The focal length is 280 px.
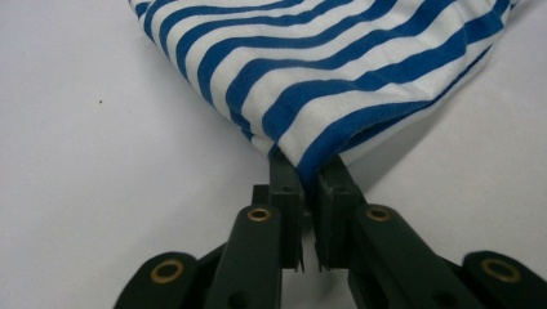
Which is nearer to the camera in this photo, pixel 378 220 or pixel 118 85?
pixel 378 220

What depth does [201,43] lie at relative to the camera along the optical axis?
9.9 centimetres

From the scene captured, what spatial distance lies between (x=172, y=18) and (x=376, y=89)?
85mm

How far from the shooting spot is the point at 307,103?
0.08 meters

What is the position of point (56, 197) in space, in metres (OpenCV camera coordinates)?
(-0.100, 0.020, 0.127)

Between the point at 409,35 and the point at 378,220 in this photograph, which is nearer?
the point at 378,220

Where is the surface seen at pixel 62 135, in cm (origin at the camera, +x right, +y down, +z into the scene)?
(-11.0, -1.0, 14.5)

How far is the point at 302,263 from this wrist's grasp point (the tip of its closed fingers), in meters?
0.03

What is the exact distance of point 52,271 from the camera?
0.11 meters

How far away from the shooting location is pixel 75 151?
0.14 meters

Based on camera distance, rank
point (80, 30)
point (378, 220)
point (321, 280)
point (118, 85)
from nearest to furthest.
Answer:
point (378, 220), point (321, 280), point (118, 85), point (80, 30)

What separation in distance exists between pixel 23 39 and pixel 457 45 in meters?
0.26

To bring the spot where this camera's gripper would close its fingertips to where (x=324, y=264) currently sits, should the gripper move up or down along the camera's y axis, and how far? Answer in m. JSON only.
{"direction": "down", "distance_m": 0.022}

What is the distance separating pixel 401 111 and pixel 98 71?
16.8cm

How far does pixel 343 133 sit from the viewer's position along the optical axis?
76 millimetres

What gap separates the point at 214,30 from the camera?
0.336 feet

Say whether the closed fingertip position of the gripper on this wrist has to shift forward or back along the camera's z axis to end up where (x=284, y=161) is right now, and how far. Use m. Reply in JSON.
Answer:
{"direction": "back", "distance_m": 0.028}

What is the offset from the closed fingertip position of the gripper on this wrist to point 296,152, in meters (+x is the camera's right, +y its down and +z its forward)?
(-0.003, -0.008, -0.032)

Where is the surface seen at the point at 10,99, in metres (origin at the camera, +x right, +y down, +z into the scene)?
(-0.155, -0.032, 0.164)

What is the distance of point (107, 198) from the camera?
0.404ft

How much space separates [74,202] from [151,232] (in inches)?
1.68

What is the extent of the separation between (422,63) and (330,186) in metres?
0.06

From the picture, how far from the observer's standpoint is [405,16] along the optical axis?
0.378 ft

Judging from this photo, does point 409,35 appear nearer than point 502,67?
Yes

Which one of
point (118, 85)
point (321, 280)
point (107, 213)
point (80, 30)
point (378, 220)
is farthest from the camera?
point (80, 30)

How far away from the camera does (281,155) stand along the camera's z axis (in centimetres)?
9.0

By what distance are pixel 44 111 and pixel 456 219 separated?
0.21 meters
